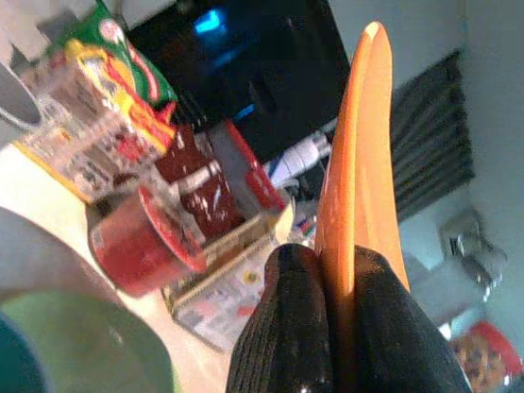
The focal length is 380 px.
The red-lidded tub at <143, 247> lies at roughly 42.0 cm from the camera.
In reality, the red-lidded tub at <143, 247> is 10.6 cm wide.
